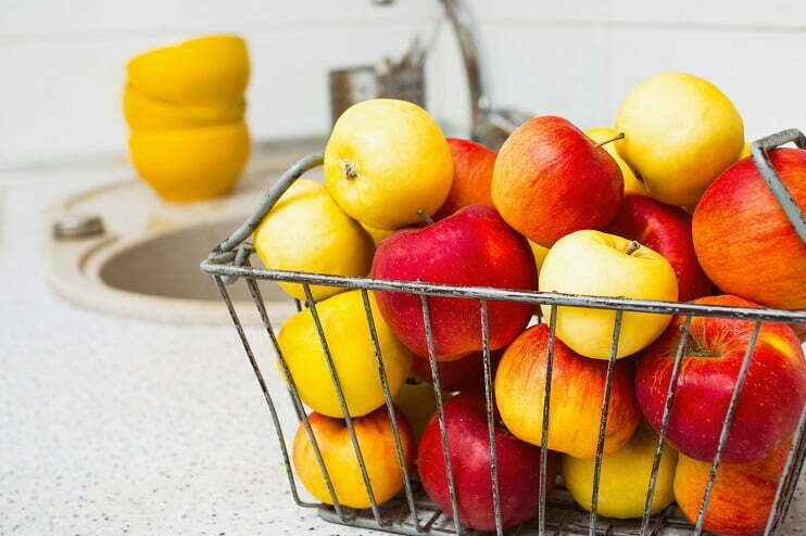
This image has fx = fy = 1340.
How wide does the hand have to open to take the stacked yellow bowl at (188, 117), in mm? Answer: 118
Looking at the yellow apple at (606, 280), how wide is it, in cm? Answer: 6.5
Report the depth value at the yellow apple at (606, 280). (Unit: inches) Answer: 25.0
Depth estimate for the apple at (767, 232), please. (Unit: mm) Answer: 633
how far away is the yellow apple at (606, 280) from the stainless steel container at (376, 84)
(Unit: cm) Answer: 70.4
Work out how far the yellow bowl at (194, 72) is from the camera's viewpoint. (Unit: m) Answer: 1.236
